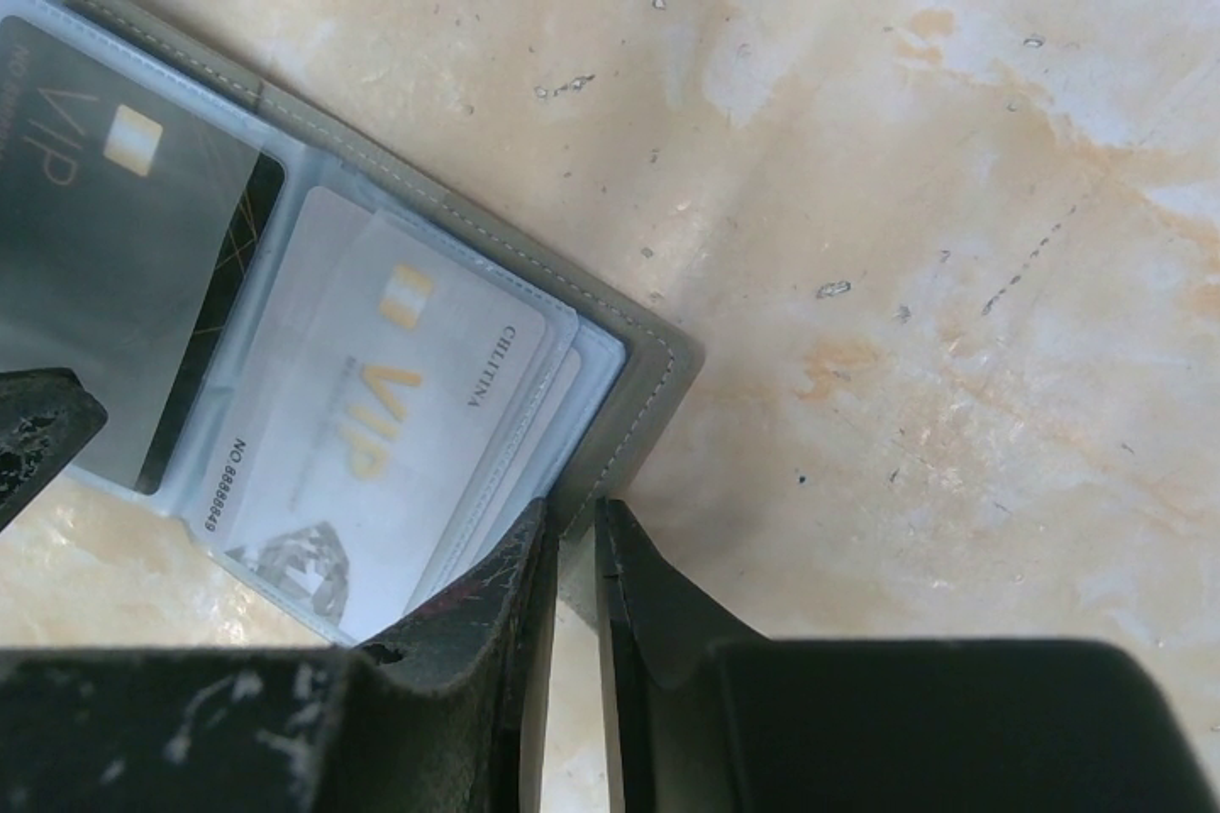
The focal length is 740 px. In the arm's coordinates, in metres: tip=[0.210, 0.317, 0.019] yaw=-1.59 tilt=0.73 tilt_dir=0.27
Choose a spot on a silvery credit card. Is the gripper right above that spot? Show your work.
Silvery credit card: pixel (393, 354)
Spot straight below the gripper: (577, 512)
Error right in the image ≈ -0.034 m
Error up in the image ≈ 0.031 m
Image right, in the arm's axes = (cos(yaw), sin(yaw)) = (cos(-1.59), sin(-1.59)) = (-0.019, -1.000)
Image up, in the arm's axes = (-sin(yaw), cos(yaw)) = (1.000, -0.019)
Move = error right · image right + error up · image up = -0.034 · (-0.019, -1.000) + 0.031 · (1.000, -0.019) = (0.032, 0.033) m
New position = tip + move = (0.210, 0.317) + (0.032, 0.033) = (0.242, 0.350) m
Length of the move = √(0.032² + 0.033²) = 0.046 m
Lined up (within 0.02 m)? 0.046 ≥ 0.02, so no
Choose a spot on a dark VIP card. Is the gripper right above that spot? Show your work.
Dark VIP card: pixel (114, 202)
Spot straight below the gripper: (577, 512)
Error right in the image ≈ -0.089 m
Error up in the image ≈ 0.060 m
Image right, in the arm's axes = (cos(yaw), sin(yaw)) = (cos(-1.59), sin(-1.59)) = (-0.019, -1.000)
Image up, in the arm's axes = (-sin(yaw), cos(yaw)) = (1.000, -0.019)
Move = error right · image right + error up · image up = -0.089 · (-0.019, -1.000) + 0.060 · (1.000, -0.019) = (0.062, 0.088) m
New position = tip + move = (0.210, 0.317) + (0.062, 0.088) = (0.272, 0.405) m
Length of the move = √(0.062² + 0.088²) = 0.108 m
Lined up (within 0.02 m)? 0.108 ≥ 0.02, so no
